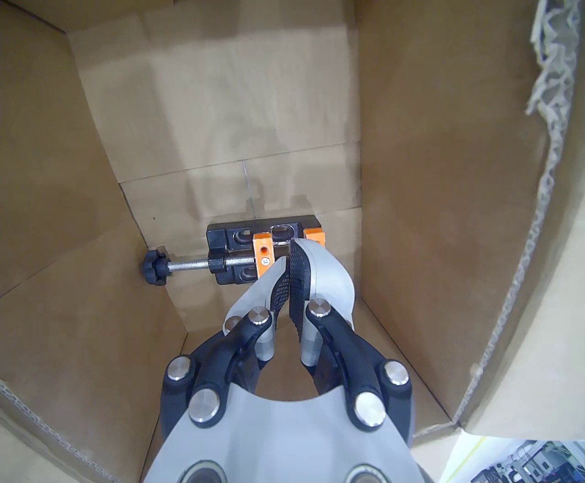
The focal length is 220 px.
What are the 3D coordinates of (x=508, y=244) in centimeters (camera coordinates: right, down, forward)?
(9.6, 0.2, 9.1)

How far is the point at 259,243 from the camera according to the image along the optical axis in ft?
0.58

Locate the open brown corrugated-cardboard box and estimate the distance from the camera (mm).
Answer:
(411, 160), 142 mm

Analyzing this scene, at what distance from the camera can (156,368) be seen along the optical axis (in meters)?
0.19

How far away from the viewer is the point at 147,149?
0.18 meters

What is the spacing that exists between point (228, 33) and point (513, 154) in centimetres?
20.1

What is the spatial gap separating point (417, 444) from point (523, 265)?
5.34 inches

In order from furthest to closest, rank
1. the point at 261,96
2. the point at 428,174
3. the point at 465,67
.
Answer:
the point at 261,96 > the point at 428,174 > the point at 465,67

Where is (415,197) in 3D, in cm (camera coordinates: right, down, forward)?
(8.5, -2.9, 14.6)

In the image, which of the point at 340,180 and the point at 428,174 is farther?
the point at 340,180

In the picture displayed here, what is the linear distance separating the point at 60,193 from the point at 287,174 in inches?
6.62

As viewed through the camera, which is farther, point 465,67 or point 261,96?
point 261,96

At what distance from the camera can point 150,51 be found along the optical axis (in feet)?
0.51

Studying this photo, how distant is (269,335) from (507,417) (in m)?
0.16

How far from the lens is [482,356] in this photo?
115 mm

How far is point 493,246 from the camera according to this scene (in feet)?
0.32

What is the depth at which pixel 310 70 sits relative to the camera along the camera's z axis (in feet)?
0.58

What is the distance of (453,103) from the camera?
0.10 meters
